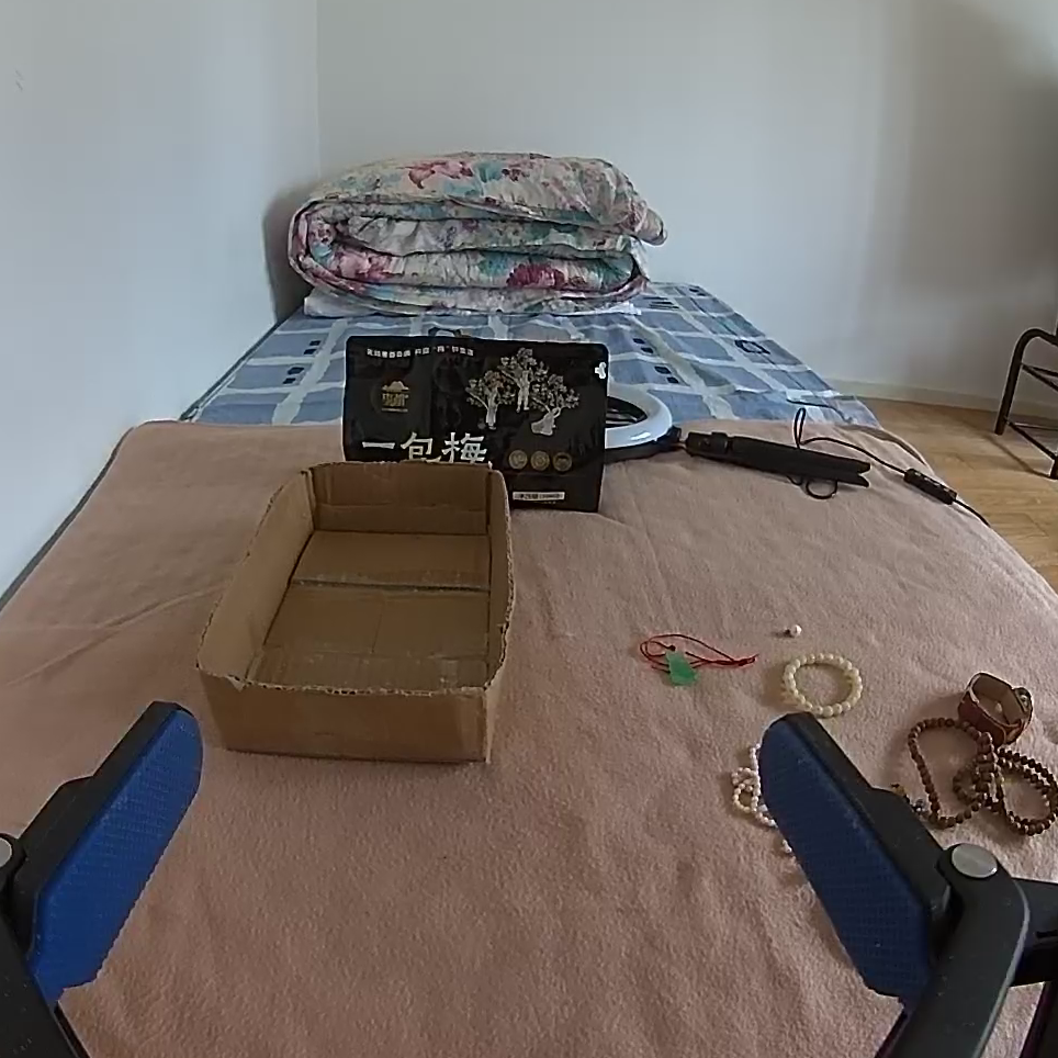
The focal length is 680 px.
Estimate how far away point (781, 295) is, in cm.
173.9
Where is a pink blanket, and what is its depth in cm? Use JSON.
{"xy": [472, 926], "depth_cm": 27.7}
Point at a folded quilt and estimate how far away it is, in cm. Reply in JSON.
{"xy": [472, 235], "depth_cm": 123.7}
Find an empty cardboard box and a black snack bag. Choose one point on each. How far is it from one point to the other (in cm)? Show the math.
Empty cardboard box: pixel (360, 619), depth ≈ 46.9 cm
Black snack bag: pixel (477, 427), depth ≈ 59.5 cm
Offset in the image plane ≈ 17.3 cm
Depth offset = 59.5 − 46.9 = 12.6 cm
Straight-line distance = √(offset in the image plane² + depth offset²) = √(17.3² + 12.6²) = 21.4 cm
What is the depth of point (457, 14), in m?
1.364
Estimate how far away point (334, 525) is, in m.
0.569
